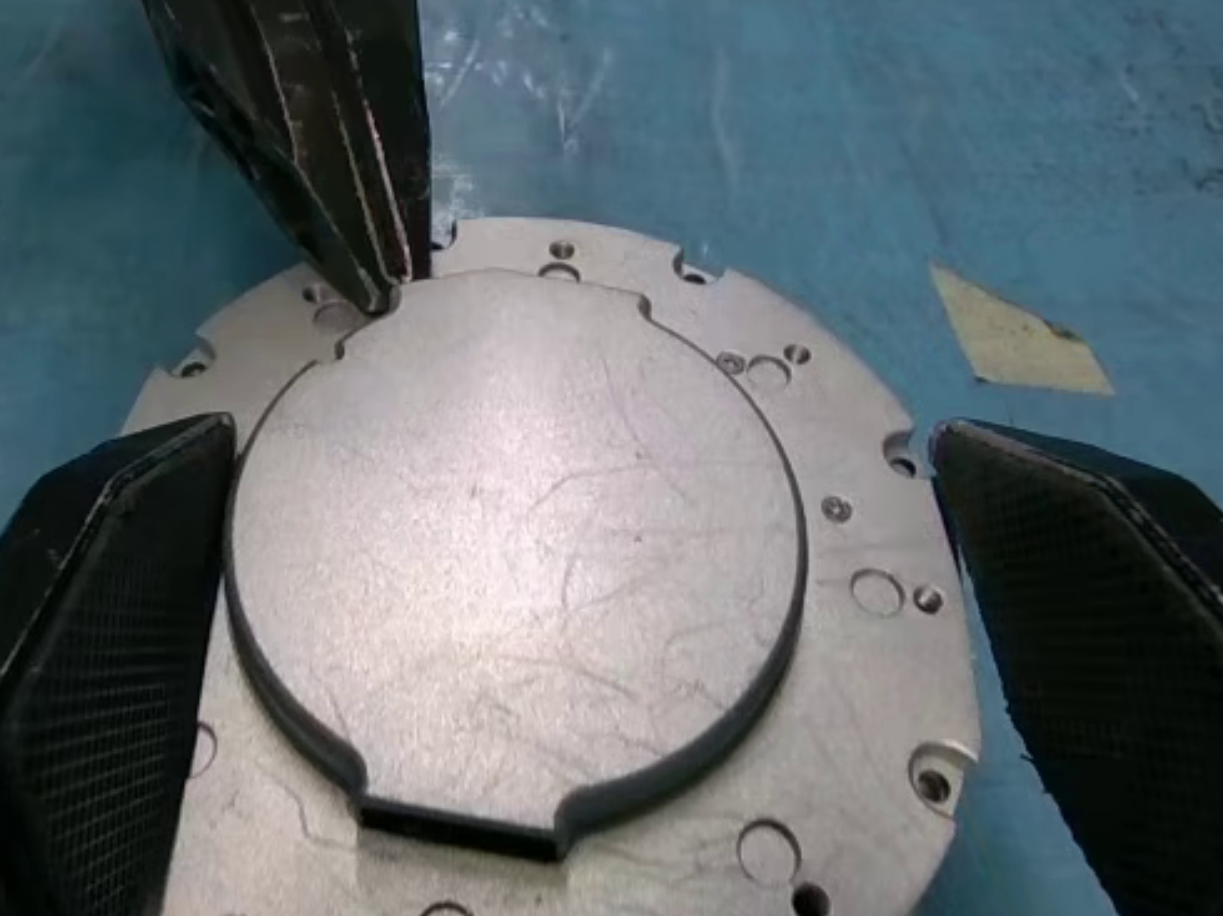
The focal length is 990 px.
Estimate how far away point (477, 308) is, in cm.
10.9
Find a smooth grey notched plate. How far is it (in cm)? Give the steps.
Position in the image: (525, 535)
Edge pixels: (287, 734), (741, 394)
Span in the image = √((741 − 287)² + (734 − 394)²) = 567 px
True span ≈ 5.4 cm
Depth = focal length × true span ÷ span in the image = 990 × 5.4 ÷ 567 = 9.4 cm
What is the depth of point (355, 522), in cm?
9.1
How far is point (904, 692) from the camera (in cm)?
8.3
